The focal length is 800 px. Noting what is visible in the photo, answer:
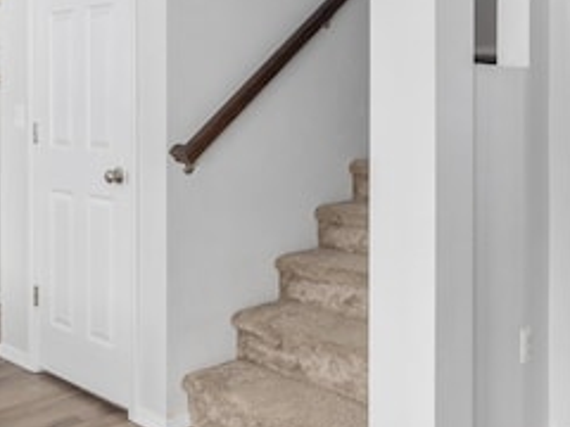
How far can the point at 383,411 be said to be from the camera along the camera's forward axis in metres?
2.29

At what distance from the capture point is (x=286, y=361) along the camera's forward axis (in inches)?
119

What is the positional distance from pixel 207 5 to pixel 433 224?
1.33m

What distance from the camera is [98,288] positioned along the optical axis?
3.29 metres

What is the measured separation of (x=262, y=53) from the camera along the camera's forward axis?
315 centimetres

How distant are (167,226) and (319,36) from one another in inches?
42.7

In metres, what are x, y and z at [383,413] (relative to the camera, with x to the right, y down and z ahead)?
(0.27, 0.54, 2.29)

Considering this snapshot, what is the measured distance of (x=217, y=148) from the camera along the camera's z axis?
9.93ft

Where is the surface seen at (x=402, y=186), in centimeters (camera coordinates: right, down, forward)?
(32, -8, 217)

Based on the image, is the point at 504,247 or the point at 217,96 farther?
the point at 217,96

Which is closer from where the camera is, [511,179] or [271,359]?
[511,179]

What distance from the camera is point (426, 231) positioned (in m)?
2.13

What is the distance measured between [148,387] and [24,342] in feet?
3.29

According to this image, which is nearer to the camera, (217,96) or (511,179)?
(511,179)

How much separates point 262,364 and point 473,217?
3.74ft

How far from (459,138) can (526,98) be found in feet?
1.76

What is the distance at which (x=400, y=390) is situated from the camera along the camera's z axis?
2.24m

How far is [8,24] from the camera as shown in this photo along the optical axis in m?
3.64

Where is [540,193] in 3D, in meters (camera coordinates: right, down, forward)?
(0.86, -0.08, 2.71)

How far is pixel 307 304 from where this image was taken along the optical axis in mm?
3217

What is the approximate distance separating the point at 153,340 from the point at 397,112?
4.52ft
